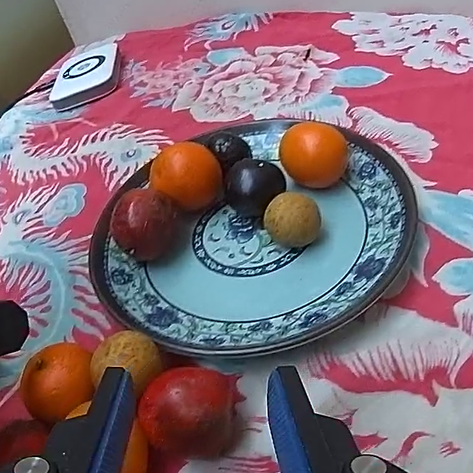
(1) To drag the orange seen at 314,152 away from the small tan fruit seen at 128,351, should I pull it rightward in the picture?
Solution: yes
(2) If the camera rolled a full turn around its lens axis, which side of the image would the small tan fruit seen at 128,351 be on, right or left?
Solution: left
(3) With a gradient filter shading the upper part of the frame, which of the orange seen at 314,152 or the red fruit seen at 187,408 receives heavier shading?
Solution: the orange
(4) After mirroring the image left-to-right, is the orange seen at 314,152 on the left or right side?
Solution: left
